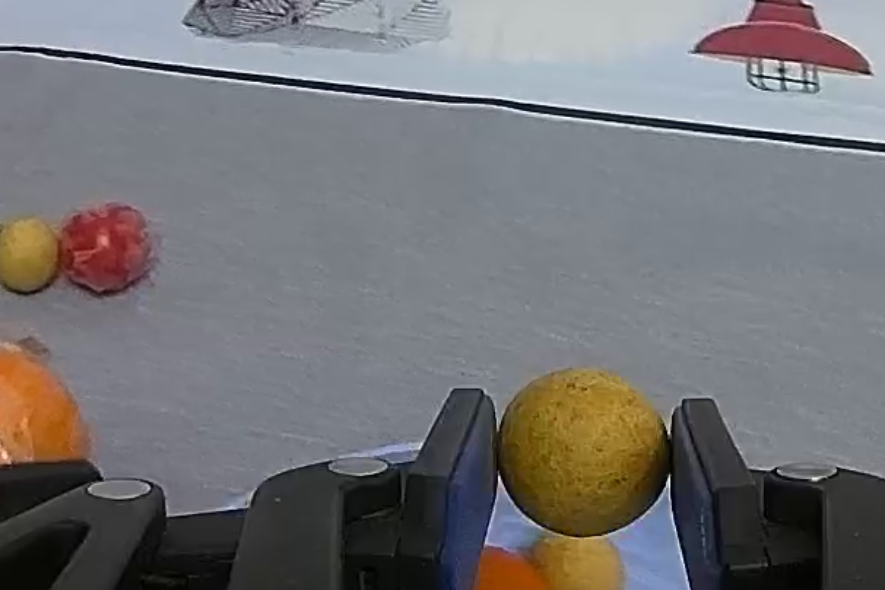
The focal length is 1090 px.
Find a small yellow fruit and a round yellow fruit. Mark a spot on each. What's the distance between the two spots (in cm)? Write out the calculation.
Small yellow fruit: pixel (583, 573), depth: about 26.2 cm
Round yellow fruit: pixel (583, 447), depth: about 13.1 cm
Offset in the image plane: about 6.8 cm
Depth offset = 26.2 - 13.1 = 13.1 cm
Distance = sqrt(offset in the image plane^2 + depth offset^2) = sqrt(6.8^2 + 13.1^2) = 14.8 cm
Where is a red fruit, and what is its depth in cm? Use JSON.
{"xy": [104, 243], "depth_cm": 34.2}
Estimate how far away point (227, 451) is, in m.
0.309
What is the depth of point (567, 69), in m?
0.477
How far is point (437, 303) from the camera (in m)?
0.365
